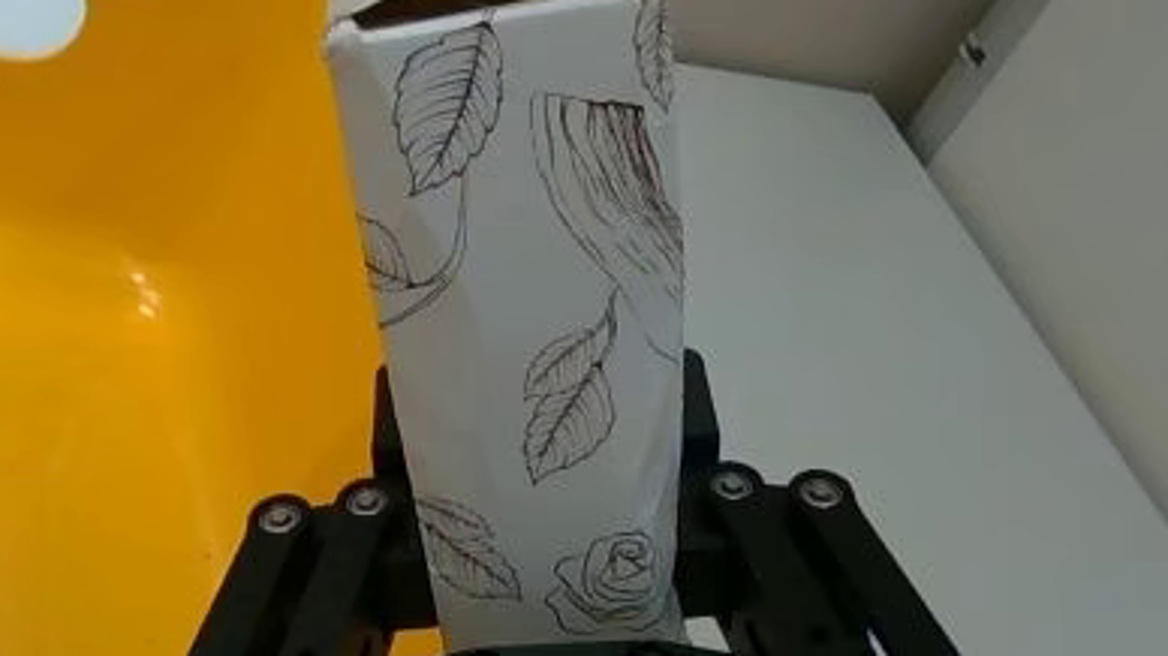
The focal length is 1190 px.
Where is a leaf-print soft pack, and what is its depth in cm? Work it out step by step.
Pixel: (516, 275)
Edge pixels: (376, 292), (685, 274)
Span in pixels = sqrt((685 - 376)^2 + (292 - 274)^2) = 310 px
Physical span ≈ 3.3 cm
Distance from the camera = focal length * physical span / span in pixels = 1190 * 3.3 / 310 = 12.7 cm
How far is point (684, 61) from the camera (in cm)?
58.0
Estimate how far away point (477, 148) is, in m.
0.116
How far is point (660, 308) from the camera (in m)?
0.129
